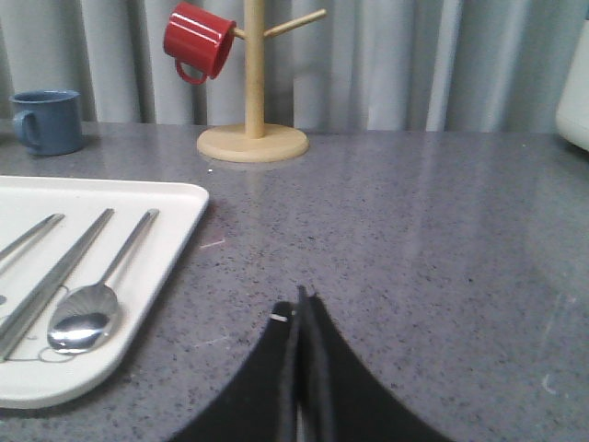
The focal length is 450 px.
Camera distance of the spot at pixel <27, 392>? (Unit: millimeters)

222 millimeters.

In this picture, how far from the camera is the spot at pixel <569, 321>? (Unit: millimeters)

283 millimeters.

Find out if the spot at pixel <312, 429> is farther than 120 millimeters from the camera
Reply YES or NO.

NO.

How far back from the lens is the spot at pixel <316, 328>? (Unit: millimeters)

95 millimeters.

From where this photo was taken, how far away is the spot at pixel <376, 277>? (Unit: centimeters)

32.4 centimeters.

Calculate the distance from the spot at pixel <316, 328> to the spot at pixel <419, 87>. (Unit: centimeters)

65.3 centimeters.

